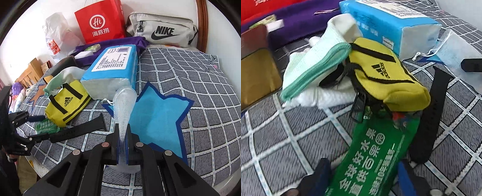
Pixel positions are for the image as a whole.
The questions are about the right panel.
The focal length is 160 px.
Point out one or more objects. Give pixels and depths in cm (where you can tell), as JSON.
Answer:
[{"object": "gold-faced dark box", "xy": [244, 76], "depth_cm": 13.5}, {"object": "mesh bag", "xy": [460, 49]}, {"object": "mint cloth", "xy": [315, 65], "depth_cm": 11.7}, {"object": "black watch strap", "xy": [433, 114], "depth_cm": 14.9}, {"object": "green snack packet", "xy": [369, 175], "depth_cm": 10.5}, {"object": "blue tissue pack", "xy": [387, 22], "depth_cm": 18.2}]

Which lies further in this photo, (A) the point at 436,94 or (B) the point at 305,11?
(B) the point at 305,11

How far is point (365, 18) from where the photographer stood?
0.712 feet

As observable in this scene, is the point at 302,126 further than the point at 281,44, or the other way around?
the point at 281,44

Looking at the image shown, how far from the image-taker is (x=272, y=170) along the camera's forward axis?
0.107m

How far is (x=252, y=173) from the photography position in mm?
103

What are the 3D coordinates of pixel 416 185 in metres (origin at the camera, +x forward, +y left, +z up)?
(0.075, -0.031, -0.049)

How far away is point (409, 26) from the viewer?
17.2 cm

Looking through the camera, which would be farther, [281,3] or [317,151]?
[281,3]

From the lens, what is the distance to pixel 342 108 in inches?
6.02

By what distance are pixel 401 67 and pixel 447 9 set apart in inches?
24.23

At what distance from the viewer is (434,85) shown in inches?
6.95

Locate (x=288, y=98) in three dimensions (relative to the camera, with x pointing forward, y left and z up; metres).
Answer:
(0.124, 0.062, 0.002)

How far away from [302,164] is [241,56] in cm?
12.7

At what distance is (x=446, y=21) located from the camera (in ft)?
1.206

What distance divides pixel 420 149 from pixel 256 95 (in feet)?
0.617

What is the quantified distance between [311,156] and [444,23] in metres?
0.431

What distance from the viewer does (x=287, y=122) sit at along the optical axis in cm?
14.1
